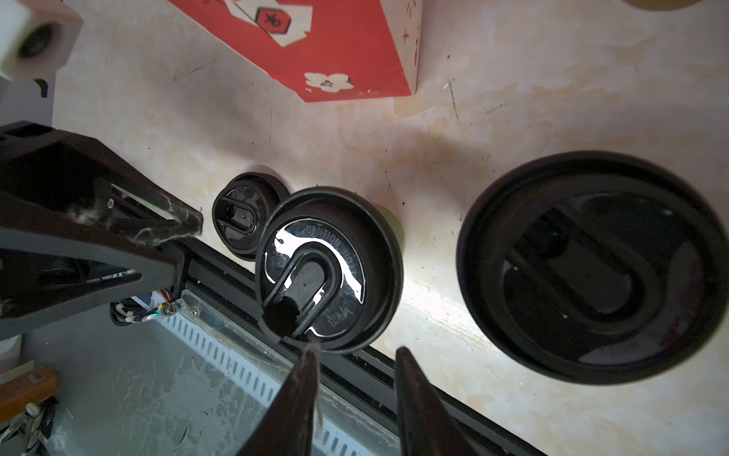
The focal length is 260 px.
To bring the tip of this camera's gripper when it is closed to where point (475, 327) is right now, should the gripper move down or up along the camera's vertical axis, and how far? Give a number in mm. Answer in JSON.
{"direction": "down", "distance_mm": 40}

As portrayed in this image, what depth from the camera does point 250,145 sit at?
0.941 feet

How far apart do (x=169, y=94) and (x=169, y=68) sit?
0.029 meters

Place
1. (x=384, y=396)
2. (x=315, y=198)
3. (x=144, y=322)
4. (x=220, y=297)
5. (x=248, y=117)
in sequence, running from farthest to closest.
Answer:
(x=144, y=322) > (x=220, y=297) > (x=248, y=117) > (x=384, y=396) > (x=315, y=198)

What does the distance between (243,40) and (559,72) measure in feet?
0.719

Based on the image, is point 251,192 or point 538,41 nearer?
point 538,41

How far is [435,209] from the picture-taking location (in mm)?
225

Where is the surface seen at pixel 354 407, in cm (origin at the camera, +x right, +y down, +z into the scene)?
(0.0, 18.5, 26.4)

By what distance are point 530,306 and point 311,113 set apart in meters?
0.234

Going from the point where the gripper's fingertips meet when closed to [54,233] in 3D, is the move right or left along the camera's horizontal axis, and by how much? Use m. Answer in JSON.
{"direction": "left", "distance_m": 0.125}

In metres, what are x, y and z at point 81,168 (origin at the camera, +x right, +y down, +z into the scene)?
(-0.162, -0.026, 0.152)

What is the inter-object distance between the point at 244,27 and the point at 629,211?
184 mm

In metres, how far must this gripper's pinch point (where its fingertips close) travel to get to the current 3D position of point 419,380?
0.028

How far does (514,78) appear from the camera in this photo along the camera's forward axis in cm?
19.7

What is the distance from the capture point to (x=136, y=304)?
1.254ft

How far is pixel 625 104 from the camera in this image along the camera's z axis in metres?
0.177

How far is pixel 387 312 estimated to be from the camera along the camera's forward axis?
0.132 m

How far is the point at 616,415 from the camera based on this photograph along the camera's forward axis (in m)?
0.192

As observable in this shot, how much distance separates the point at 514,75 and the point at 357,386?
298mm

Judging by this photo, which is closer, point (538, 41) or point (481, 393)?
point (538, 41)

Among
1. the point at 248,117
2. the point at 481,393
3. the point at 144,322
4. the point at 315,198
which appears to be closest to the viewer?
the point at 315,198

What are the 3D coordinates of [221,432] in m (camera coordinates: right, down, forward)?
(-0.172, 0.262, 0.331)

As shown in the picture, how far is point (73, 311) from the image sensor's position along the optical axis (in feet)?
0.410

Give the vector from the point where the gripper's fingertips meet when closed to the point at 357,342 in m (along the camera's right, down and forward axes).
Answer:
(0.003, 0.012, 0.041)

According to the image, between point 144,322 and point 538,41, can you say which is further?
point 144,322

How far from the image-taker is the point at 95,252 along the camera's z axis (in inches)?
4.64

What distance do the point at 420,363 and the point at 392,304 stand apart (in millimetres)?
147
